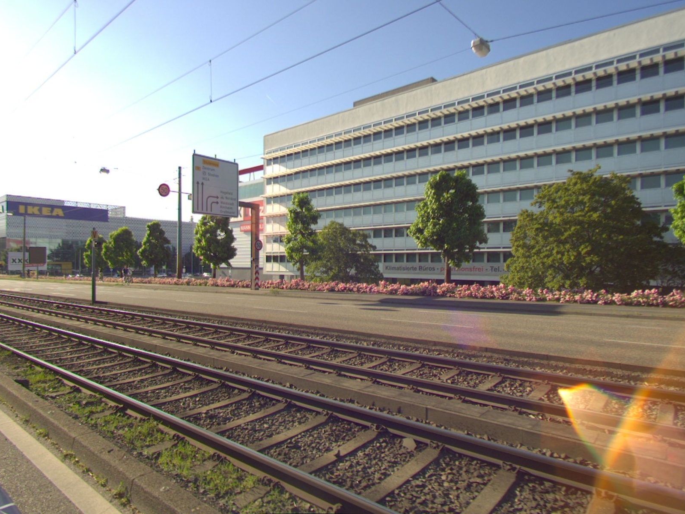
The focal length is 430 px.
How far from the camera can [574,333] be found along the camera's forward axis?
415 inches

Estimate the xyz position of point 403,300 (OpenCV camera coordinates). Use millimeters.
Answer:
(2866, 2013, 20710)

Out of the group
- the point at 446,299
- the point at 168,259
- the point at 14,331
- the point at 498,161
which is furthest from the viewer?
the point at 498,161

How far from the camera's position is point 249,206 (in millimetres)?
28638

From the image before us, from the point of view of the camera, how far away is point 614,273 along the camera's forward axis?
110 feet

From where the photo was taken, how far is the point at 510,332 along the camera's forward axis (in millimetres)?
10539

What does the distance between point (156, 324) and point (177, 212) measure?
3163 cm

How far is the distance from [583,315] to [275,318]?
34.2 feet

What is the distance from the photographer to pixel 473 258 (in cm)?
2484

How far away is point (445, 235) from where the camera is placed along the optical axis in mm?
22684

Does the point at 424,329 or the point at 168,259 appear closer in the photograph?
the point at 424,329

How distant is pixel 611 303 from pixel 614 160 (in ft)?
106

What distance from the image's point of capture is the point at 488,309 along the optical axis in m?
17.4

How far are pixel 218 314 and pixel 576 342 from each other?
1037cm

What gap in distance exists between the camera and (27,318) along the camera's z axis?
1360 cm

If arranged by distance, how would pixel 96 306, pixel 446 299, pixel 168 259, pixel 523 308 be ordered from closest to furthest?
pixel 523 308 → pixel 96 306 → pixel 446 299 → pixel 168 259

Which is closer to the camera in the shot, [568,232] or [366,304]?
[366,304]

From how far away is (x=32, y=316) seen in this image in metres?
13.3

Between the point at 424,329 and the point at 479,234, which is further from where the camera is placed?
the point at 479,234

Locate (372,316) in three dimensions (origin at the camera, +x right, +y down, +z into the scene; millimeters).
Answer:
(961, 1876, 14052)

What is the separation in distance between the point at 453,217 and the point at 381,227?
35.8 meters

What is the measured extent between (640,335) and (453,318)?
4602mm

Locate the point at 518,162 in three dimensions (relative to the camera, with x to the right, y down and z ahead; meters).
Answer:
(19.61, -10.26, 49.54)
